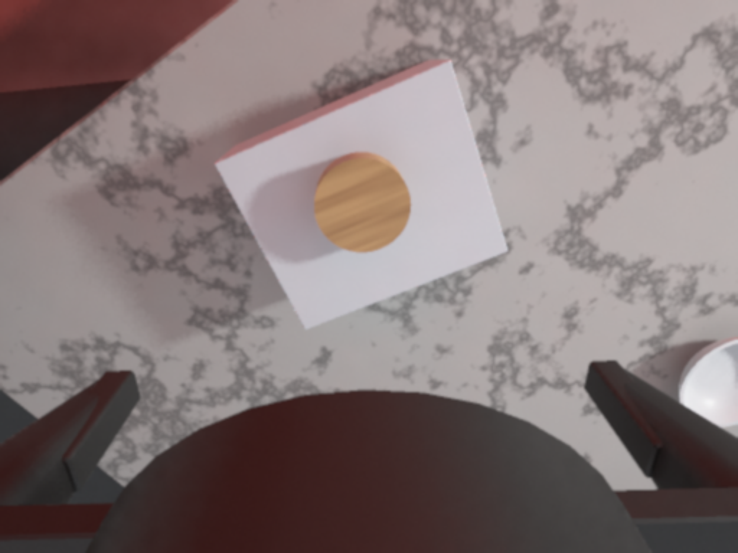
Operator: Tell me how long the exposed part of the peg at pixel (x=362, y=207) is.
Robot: 1.7 centimeters
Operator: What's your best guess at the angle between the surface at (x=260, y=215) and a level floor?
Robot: 0°
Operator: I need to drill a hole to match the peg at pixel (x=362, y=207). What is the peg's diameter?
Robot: 4.7 centimeters
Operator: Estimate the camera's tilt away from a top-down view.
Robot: 25°
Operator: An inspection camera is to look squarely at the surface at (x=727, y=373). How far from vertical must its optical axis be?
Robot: 0°
